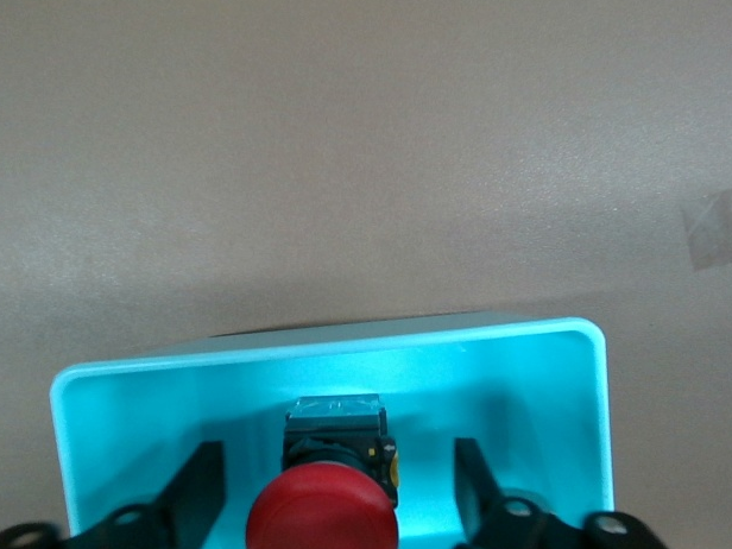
How far do you reckon the surface at column 471, row 276 is from the surface at column 357, row 100 (inches)? Roughly is fine. Answer in a sentence.
Measured in 3D, the distance from the surface at column 471, row 276 to the surface at column 357, row 100 is 3 inches.
How far do you reckon the surface at column 364, row 405 is from the surface at column 94, row 159 (inches)? Roughly is fine. Answer in a sentence.
Measured in 3D, the distance from the surface at column 364, row 405 to the surface at column 94, row 159 is 6 inches.
How far do you reckon the surface at column 196, row 101 is from the surface at column 196, row 303 (inches)? Roughly is fine. Answer in a sentence.
Measured in 3D, the distance from the surface at column 196, row 101 to the surface at column 196, row 303 is 3 inches.
What's the depth to the surface at column 196, row 303 (inches)? Roughly is fine. Answer in a sentence.
The camera sees the surface at column 196, row 303 at a depth of 7 inches.
Give the depth of the surface at column 94, row 159 relative to the camera. Give it in inches. Roughly is fine. Answer in a sentence.
The surface at column 94, row 159 has a depth from the camera of 7 inches.
Depth of the surface at column 357, row 100 from the viewer (inches)? Roughly is fine. Answer in a sentence.
The camera sees the surface at column 357, row 100 at a depth of 7 inches.
What's the camera's distance to the surface at column 196, row 101 (inches)? Roughly is fine. Answer in a sentence.
The distance from the camera to the surface at column 196, row 101 is 7 inches.
